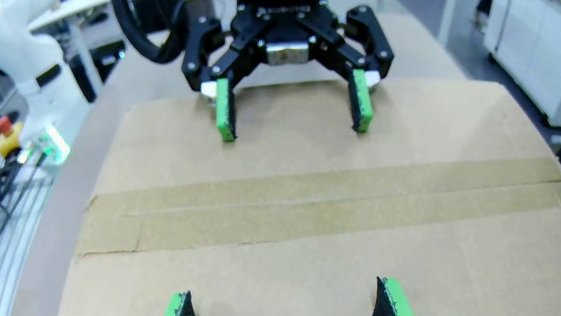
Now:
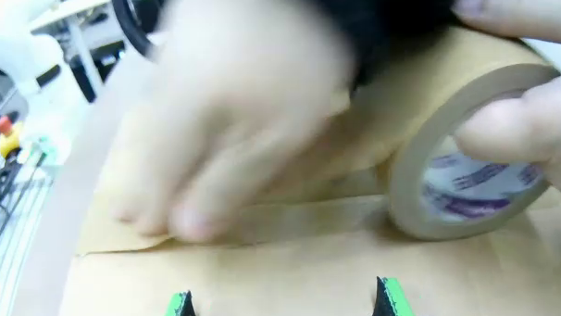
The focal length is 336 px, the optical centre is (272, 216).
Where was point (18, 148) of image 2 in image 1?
[18, 148]
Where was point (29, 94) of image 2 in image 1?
[29, 94]
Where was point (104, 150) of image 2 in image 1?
[103, 150]
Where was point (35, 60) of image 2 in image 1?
[35, 60]
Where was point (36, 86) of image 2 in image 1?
[36, 86]
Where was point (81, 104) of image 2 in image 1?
[81, 103]
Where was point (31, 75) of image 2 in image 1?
[31, 75]
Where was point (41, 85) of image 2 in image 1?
[40, 85]
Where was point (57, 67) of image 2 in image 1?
[57, 67]
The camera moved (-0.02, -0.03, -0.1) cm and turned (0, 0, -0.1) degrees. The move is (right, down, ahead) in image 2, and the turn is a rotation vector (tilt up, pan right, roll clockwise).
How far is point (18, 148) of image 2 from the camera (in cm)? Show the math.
Match in image 1: (18, 148)
Lens distortion: too large to triangulate
Depth by eye ≈ 64.7 cm
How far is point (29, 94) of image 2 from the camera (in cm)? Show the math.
Match in image 1: (29, 94)
Lens distortion: too large to triangulate
Depth by eye ≈ 50.7 cm
